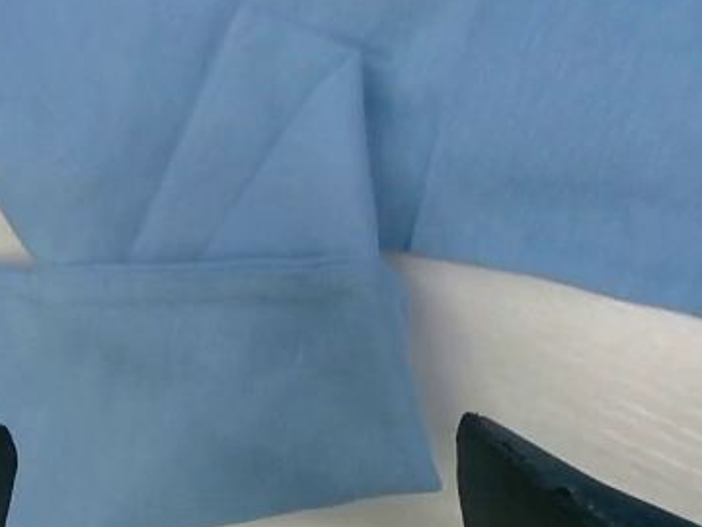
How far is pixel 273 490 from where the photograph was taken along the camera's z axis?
25.4 centimetres

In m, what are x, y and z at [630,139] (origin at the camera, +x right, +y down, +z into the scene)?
(0.079, -0.035, 0.236)

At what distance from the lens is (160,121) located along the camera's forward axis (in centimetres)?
26.1

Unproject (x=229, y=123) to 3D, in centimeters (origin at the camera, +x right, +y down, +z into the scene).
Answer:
(-4.1, -4.6, 25.7)

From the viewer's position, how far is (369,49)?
0.248 m

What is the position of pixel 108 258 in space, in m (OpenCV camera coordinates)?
(-0.085, -0.002, 0.265)

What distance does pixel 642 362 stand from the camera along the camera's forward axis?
0.237 metres

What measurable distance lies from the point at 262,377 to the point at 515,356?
8.1 centimetres

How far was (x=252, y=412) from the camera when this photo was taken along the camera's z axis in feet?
0.839

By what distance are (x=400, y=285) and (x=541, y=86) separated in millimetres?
71

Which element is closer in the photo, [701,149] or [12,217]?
[701,149]

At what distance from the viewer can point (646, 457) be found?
237mm

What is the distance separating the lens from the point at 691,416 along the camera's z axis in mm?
234

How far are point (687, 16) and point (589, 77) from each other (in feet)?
0.095

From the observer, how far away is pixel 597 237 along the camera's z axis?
237 millimetres

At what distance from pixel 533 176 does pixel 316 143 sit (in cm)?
6.7

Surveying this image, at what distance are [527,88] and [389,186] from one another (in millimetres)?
49

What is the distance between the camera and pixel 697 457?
23.4 cm

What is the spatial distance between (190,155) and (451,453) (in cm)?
13.0
